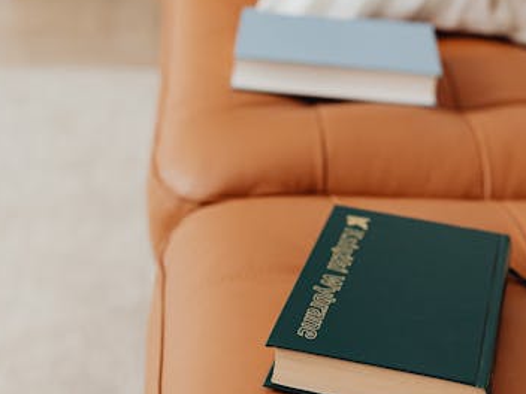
Is the leather seat cushion at column 393, row 145 nearer than 0.73 metres to the camera or not? No.
How far does the green hardcover book at column 395, row 317 sit from the leather seat cushion at column 393, row 145? ~0.33 metres.
Based on this photo, what's the distance between the surface at column 408, row 346 and the surface at column 443, row 387? ~0.04 metres.
Measure the straight-line distance from the surface at column 226, row 369 to the surface at column 8, row 102. ~1.24 metres.
Is distance camera to the green hardcover book at column 395, row 317 smaller than 2 metres? Yes.
What's the depth of the surface at column 8, row 102 in this frame? ~2.45 metres.
